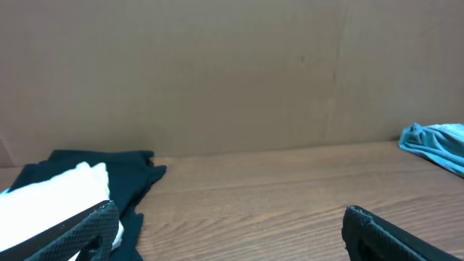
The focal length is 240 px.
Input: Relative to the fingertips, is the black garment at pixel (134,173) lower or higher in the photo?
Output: higher
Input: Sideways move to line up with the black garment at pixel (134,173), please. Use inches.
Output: 8.0 inches left
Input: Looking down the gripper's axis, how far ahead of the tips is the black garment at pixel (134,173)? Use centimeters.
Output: 32.5 centimeters
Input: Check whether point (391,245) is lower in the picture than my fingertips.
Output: yes
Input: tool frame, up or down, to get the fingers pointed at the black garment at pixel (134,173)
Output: down
